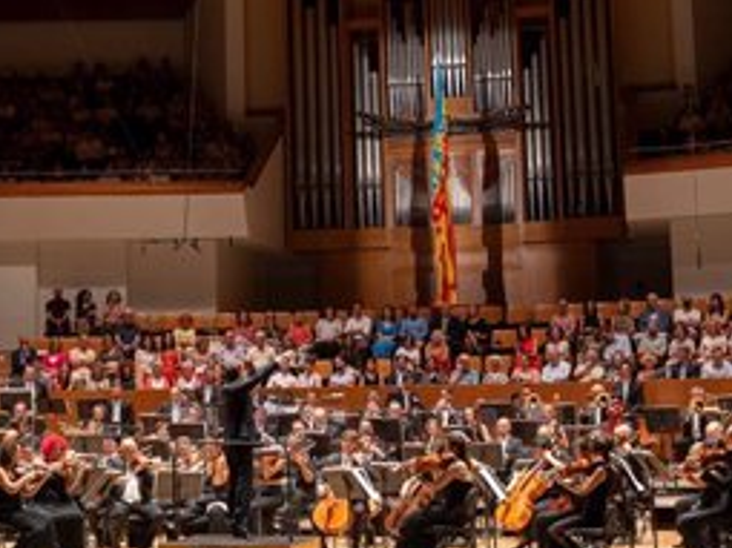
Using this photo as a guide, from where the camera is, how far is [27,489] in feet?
43.4

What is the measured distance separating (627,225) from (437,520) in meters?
12.5

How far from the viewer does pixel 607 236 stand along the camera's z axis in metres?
24.5

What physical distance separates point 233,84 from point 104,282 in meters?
3.70

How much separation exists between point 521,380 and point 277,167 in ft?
24.6

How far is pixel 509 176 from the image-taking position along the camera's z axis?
24.9 meters

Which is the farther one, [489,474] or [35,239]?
[35,239]

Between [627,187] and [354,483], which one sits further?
[627,187]

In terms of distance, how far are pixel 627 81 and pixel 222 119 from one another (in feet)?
20.4

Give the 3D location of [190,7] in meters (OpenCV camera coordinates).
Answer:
(-2.87, -4.38, 26.93)

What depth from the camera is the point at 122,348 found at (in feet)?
69.9

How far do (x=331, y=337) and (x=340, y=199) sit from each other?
4.60 m

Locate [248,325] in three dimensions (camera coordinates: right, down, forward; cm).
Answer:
(-160, 70, 2256)

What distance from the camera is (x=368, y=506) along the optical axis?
43.7 ft

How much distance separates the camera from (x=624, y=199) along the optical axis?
24146 millimetres

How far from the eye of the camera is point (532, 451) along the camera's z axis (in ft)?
45.3

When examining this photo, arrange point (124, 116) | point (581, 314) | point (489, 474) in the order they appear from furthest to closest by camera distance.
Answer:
point (124, 116), point (581, 314), point (489, 474)

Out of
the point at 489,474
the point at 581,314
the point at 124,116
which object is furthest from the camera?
the point at 124,116

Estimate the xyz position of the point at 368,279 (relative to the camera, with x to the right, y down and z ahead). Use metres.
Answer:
(0.04, 0.08, 25.59)

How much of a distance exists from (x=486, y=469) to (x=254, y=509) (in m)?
1.89

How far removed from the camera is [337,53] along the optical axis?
25.6 m

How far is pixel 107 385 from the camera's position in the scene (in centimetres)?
2048
